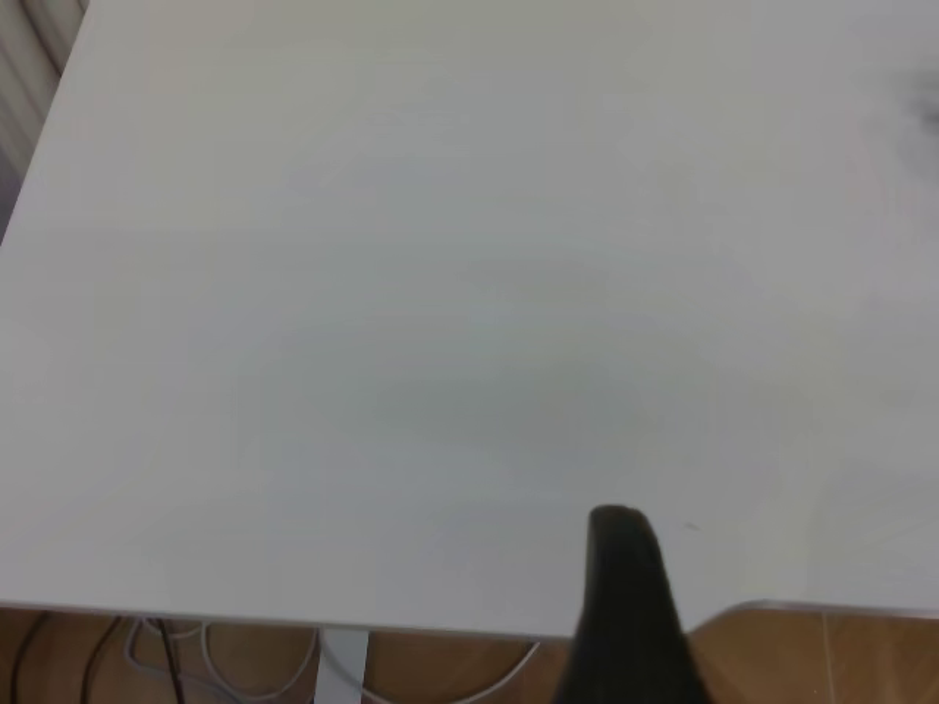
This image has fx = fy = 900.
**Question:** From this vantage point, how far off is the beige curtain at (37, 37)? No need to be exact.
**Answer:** 27 inches.

